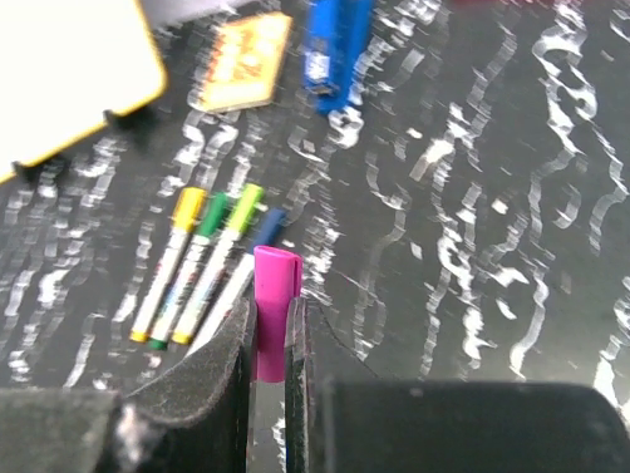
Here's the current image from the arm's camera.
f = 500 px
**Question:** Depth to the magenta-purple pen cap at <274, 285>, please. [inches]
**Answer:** 5.5 inches.

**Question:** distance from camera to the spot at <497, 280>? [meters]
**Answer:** 0.300 meters.

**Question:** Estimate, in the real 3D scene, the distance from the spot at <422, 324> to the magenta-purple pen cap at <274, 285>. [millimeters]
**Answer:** 191 millimeters.

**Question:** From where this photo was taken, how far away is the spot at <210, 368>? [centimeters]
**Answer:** 8.7 centimeters.

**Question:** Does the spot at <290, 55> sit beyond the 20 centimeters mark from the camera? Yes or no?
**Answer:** Yes.

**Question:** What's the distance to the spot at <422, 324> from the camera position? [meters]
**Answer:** 0.309 meters.

